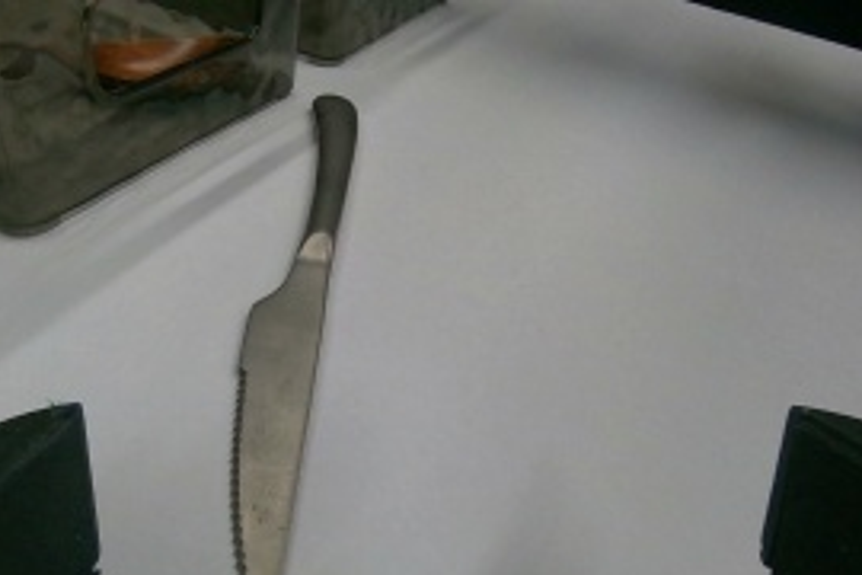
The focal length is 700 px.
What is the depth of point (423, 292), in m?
0.218
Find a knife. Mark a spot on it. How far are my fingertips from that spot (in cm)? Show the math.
Where the fingertips would meet: pixel (426, 429), depth ≈ 11.4 cm
Knife: pixel (279, 349), depth ≈ 18.7 cm
Ahead = object depth − fingertip depth = 18.7 − 11.4 = 7.3 cm
Right of the fingertips ≈ -3.3 cm
Down from the fingertips ≈ -1.7 cm
Distance = √(ahead² + right² + down²) = √(7.3² + (-3.3)² + (-1.7)²) = 8.2 cm
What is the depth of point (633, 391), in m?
0.201
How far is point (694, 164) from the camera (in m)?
0.309
